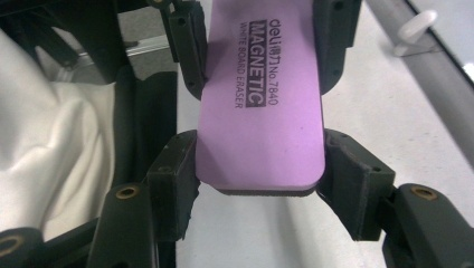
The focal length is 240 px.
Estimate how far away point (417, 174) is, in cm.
15.2
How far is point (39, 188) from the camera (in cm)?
22.2
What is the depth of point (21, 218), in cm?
20.7
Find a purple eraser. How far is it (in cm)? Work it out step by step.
Location: (261, 145)
Endpoints: (202, 95), (319, 95)
Span in pixels = 319 - 202 = 117 px
Real span: about 4.2 cm
Distance = focal length * real span / span in pixels = 240 * 4.2 / 117 = 8.6 cm
